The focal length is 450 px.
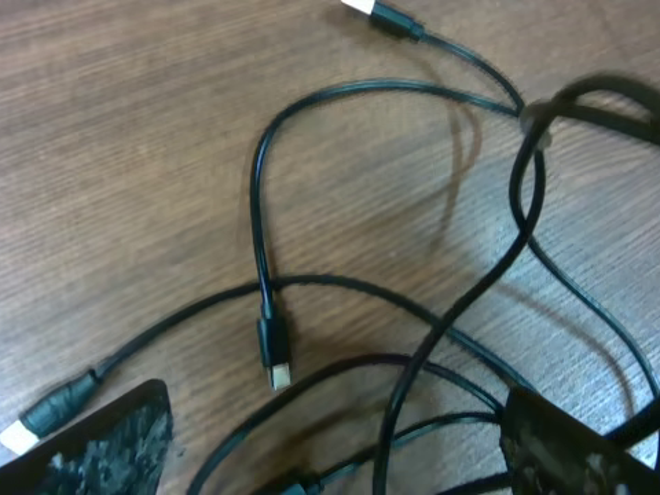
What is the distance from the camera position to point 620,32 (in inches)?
8.66

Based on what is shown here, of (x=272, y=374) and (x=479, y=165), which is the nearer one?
(x=272, y=374)

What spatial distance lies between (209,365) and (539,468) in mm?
99

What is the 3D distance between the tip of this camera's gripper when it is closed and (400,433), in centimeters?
6.6

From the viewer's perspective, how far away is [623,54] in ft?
0.711

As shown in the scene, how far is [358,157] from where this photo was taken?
171mm

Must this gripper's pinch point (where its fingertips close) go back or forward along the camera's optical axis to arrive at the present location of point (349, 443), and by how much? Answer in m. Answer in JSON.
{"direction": "forward", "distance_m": 0.051}

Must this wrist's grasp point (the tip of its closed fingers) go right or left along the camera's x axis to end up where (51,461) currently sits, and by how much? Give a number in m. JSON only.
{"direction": "left", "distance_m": 0.039}

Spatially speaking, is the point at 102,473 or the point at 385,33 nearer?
the point at 102,473

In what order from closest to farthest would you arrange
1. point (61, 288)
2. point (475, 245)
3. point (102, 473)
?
point (102, 473), point (61, 288), point (475, 245)

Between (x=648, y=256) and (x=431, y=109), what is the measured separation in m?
0.117

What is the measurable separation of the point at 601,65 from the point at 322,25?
13.9 cm

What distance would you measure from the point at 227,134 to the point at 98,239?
5.6cm

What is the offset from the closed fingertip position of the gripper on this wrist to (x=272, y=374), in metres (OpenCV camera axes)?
(-0.020, 0.007, 0.050)

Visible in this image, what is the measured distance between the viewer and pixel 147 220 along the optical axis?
0.486 feet

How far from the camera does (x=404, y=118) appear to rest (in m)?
0.179

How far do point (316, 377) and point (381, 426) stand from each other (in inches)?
1.09

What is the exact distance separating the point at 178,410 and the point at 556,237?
158mm

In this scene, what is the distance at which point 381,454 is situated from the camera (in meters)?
0.146

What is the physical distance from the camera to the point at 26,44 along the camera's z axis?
0.500 ft

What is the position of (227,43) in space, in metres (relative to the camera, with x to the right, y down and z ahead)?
(-0.039, -0.077, 0.169)

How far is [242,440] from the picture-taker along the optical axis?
13.9 cm

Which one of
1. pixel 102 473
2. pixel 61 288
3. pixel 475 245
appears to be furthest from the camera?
pixel 475 245

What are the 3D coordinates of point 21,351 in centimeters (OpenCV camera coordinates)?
(-9.0, 3.0, 13.2)

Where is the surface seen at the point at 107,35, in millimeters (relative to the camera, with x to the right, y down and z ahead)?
(-79, -75, 159)

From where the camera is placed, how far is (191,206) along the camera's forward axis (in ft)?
0.500

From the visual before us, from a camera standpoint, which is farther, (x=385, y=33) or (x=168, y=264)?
(x=385, y=33)
